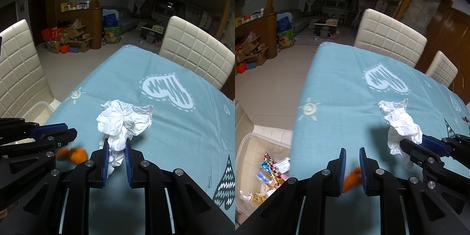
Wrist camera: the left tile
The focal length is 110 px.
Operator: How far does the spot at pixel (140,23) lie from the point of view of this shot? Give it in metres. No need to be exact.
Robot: 3.07
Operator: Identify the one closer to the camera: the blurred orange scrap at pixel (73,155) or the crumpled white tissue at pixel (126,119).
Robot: crumpled white tissue
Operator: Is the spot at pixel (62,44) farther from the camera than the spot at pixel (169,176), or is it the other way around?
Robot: spot at pixel (62,44)
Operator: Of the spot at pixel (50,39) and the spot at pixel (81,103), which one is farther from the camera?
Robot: spot at pixel (50,39)
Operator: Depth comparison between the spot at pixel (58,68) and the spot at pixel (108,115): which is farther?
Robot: spot at pixel (58,68)
